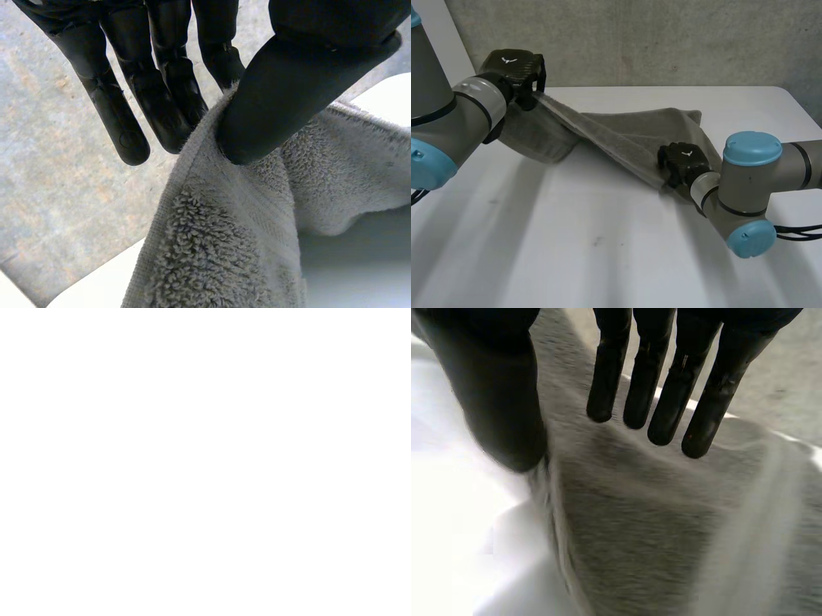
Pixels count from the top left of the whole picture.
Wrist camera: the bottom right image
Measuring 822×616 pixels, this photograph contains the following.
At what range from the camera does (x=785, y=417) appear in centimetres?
52.4

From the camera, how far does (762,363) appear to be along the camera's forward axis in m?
0.518

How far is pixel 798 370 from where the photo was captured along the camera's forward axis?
49.2cm

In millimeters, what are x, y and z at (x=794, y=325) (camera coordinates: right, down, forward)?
(343, -255, 476)

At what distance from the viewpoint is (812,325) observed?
0.464 m

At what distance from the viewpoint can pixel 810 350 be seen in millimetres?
475

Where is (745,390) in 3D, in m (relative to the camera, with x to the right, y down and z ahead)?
(0.286, -0.152, 0.549)

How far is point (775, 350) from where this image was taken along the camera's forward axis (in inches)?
19.75

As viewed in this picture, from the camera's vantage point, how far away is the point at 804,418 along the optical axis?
20.01 inches

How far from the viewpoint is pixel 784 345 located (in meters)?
0.491

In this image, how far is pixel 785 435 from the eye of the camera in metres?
0.530
